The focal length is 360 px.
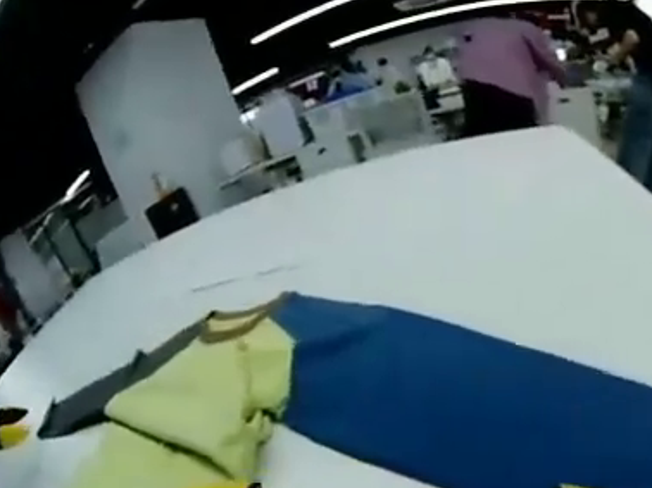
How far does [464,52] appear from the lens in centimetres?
170.6

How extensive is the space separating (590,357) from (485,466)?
0.11m

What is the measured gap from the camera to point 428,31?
546.7cm

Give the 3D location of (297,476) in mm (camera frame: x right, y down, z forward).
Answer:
(-25, 148, 203)

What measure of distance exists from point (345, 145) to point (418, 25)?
4.66 m

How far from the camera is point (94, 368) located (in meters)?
0.56

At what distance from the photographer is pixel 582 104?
5.732 ft

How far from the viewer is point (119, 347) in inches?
22.92

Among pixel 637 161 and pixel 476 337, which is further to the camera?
pixel 637 161

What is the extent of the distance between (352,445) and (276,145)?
102.57 inches

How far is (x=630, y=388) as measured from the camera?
0.481 feet

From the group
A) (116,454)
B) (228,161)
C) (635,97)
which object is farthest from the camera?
(228,161)

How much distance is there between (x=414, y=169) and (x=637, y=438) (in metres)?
0.72

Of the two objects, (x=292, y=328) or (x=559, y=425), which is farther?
(x=292, y=328)

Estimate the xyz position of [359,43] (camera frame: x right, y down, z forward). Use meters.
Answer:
(0.407, -3.611, 5.846)

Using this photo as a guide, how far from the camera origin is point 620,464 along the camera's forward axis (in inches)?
4.41

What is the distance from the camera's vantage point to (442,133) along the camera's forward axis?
2173 millimetres

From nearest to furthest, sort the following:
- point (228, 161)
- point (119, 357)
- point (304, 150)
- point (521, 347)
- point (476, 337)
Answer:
point (521, 347) < point (476, 337) < point (119, 357) < point (304, 150) < point (228, 161)

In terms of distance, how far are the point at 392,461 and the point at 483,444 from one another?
0.181 feet

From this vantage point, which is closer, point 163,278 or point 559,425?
point 559,425

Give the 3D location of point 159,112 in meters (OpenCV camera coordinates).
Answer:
(-1.429, -1.152, 2.745)

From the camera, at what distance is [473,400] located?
0.20m

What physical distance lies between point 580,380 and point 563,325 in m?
0.06
